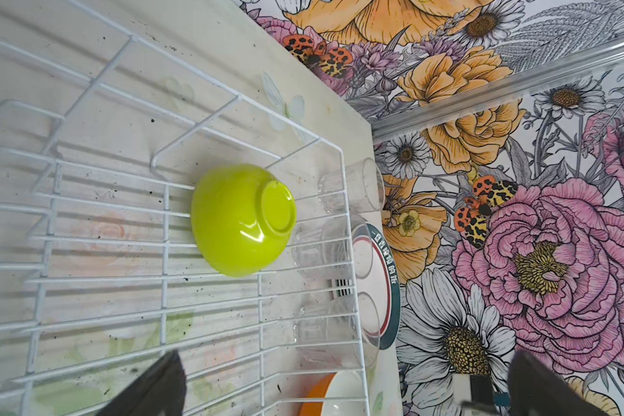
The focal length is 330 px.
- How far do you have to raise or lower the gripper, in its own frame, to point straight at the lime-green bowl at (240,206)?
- Down by 6.3 cm.
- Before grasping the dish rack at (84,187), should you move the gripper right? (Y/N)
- N.
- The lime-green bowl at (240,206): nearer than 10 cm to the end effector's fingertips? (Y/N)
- N.
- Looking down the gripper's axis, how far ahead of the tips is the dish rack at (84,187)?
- 17.0 cm.
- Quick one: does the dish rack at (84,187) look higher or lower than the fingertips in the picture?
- Higher.
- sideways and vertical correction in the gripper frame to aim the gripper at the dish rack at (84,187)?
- Left by 20.3 cm, down by 3.0 cm.
